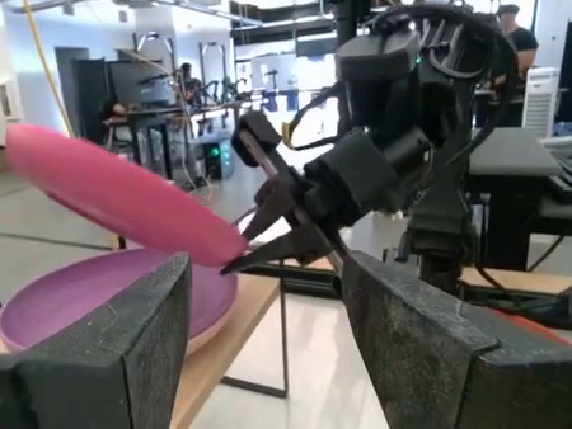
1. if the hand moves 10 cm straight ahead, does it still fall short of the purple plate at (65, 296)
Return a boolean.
True
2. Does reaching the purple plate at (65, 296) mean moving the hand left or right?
Left.
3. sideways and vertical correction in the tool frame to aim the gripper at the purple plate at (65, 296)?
Left 16.8 cm / down 15.6 cm.
